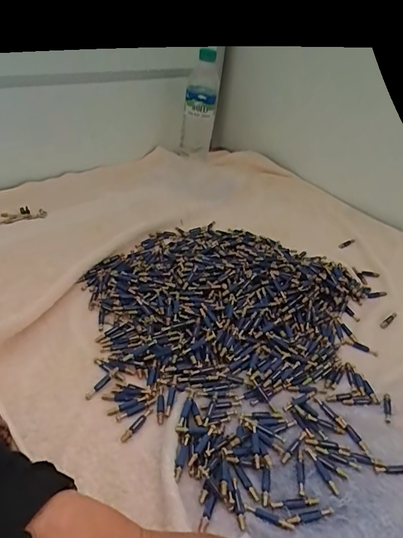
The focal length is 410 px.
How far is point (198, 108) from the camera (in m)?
0.81
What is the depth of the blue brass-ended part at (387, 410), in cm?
41.7
